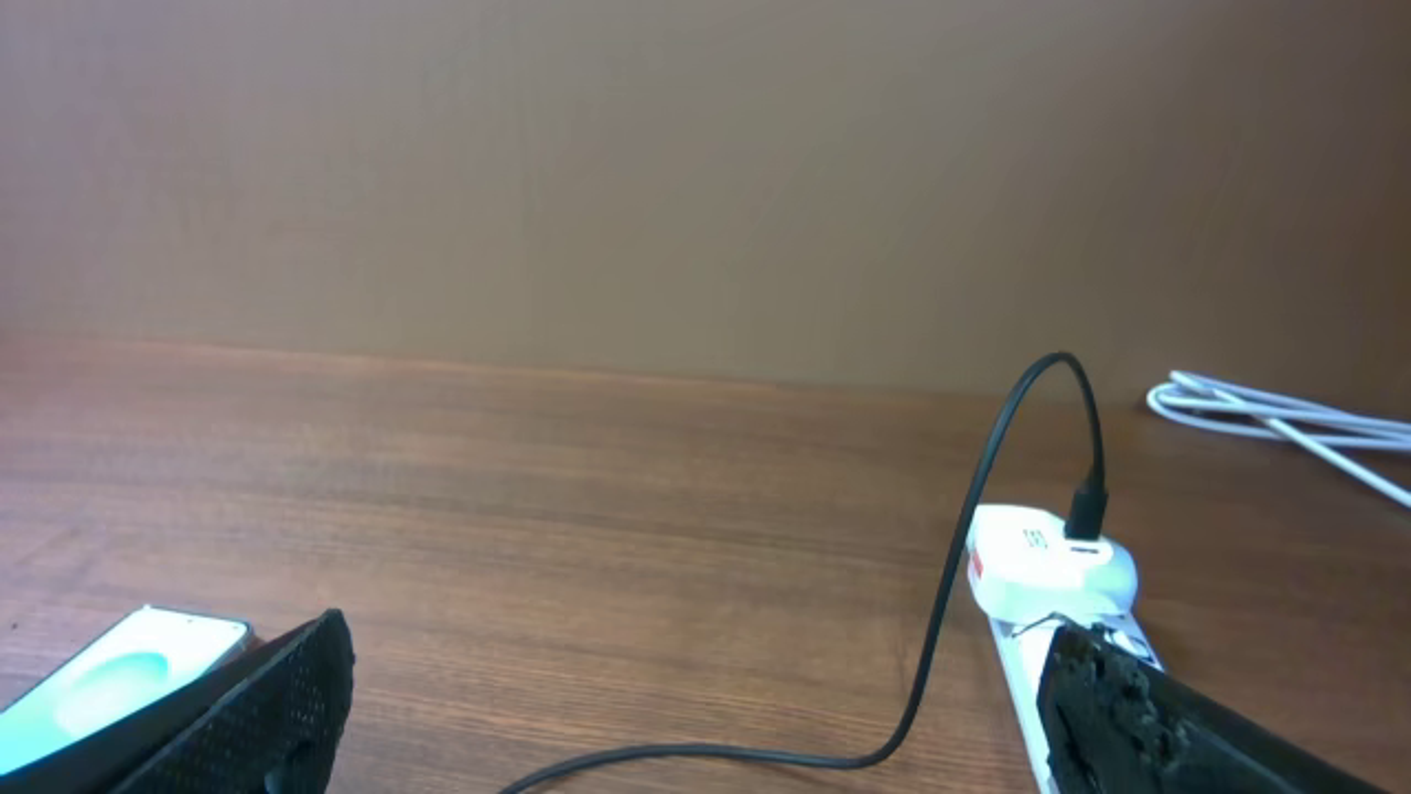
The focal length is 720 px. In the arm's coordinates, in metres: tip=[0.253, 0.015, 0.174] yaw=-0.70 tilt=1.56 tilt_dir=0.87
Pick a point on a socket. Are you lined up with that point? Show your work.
Socket: pixel (1037, 567)
Where the gripper would land, going straight down: below the image
Gap right in the image ≈ 0.158 m
Gap up in the image ≈ 0.194 m
Image right, in the arm's axes = (cos(yaw), sin(yaw)) = (cos(-0.70), sin(-0.70)) = (0.765, -0.644)
Image up, in the arm's axes = (-sin(yaw), cos(yaw)) = (0.644, 0.765)
Move = gap right × image right + gap up × image up = 0.158 × (0.765, -0.644) + 0.194 × (0.644, 0.765) = (0.246, 0.047) m
Target = tip + move = (0.253, 0.015) + (0.246, 0.047) = (0.499, 0.062) m
Distance to move = √(0.246² + 0.047²) = 0.250 m
Lined up (within 0.02 m)? 0.250 ≥ 0.02, so no
